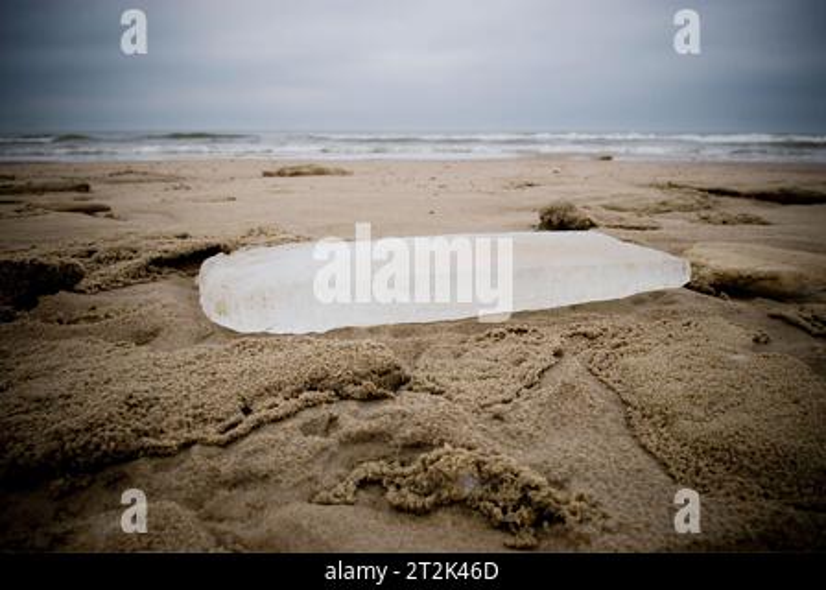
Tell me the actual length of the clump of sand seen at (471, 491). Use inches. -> The object referred to as the clump of sand seen at (471, 491) is roughly 5.9 inches long.
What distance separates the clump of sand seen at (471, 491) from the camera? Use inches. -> The distance from the camera to the clump of sand seen at (471, 491) is 12.8 inches.
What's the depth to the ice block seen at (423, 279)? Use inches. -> Relative to the camera, the ice block seen at (423, 279) sits at a depth of 20.7 inches.
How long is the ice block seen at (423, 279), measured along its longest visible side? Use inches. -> Physically, the ice block seen at (423, 279) is about 17.6 inches in length.
